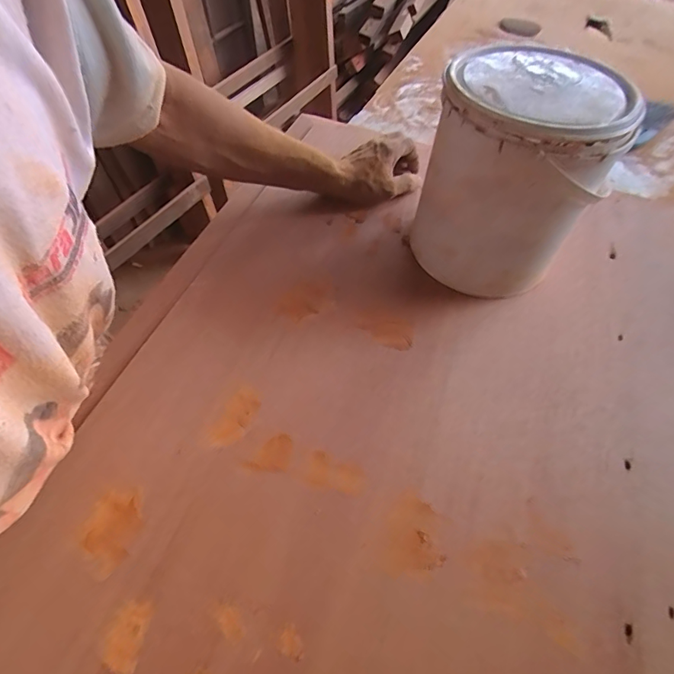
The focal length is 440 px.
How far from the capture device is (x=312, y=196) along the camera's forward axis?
588 millimetres

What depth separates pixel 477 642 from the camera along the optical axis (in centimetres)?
31.6

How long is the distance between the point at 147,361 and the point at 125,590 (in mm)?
200

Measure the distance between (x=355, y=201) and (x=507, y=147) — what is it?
24.1 cm

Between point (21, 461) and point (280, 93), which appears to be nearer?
point (21, 461)

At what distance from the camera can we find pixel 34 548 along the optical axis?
1.095 feet

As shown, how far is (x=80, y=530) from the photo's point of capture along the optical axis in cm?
34.3

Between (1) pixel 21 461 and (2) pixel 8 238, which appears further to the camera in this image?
(1) pixel 21 461

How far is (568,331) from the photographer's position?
1.621ft

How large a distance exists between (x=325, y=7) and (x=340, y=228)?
1.782 metres

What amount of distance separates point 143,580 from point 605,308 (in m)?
0.543

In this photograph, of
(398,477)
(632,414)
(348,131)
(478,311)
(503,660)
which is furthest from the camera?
(348,131)

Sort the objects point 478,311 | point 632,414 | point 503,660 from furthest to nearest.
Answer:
point 478,311, point 632,414, point 503,660

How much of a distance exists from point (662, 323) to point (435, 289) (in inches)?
10.23

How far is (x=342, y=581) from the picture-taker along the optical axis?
334 mm

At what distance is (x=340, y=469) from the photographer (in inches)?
15.15

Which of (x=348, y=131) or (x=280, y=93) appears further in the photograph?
(x=280, y=93)

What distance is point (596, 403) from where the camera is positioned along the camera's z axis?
1.420 feet

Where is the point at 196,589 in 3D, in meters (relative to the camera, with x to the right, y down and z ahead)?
(-0.104, 0.188, 0.326)

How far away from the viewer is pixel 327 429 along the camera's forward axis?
40.7cm

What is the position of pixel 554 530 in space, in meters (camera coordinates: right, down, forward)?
(0.181, 0.161, 0.364)

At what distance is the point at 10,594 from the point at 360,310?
15.16 inches

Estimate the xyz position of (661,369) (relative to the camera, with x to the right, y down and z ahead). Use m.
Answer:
(0.342, 0.034, 0.461)
